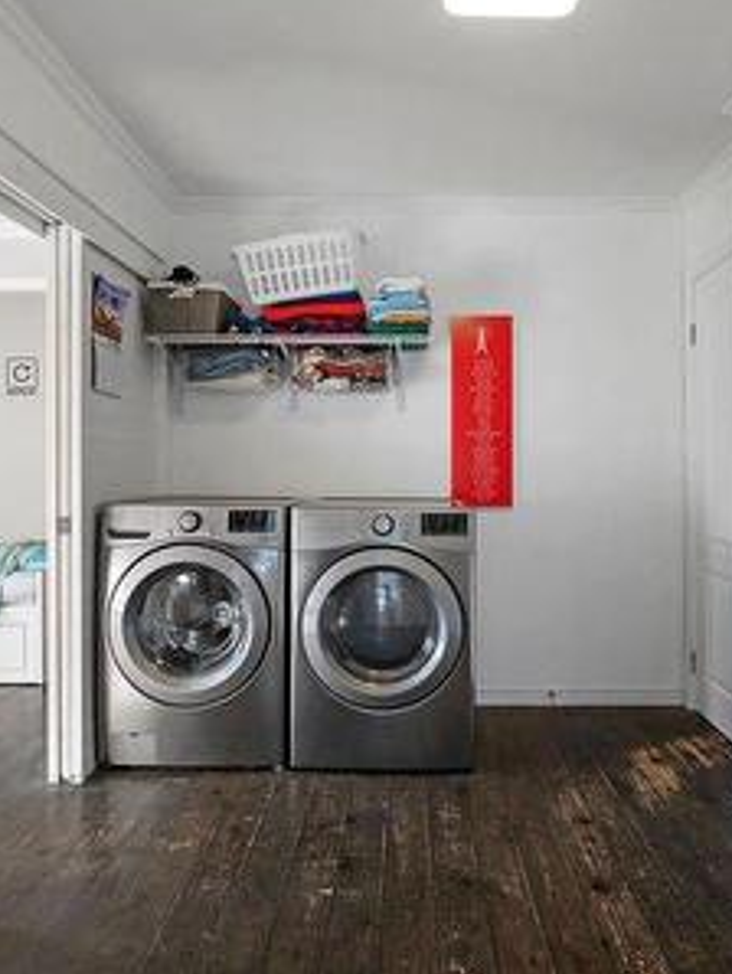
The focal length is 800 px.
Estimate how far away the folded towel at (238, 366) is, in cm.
347.5
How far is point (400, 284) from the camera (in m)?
3.316
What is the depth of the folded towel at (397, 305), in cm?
330.7
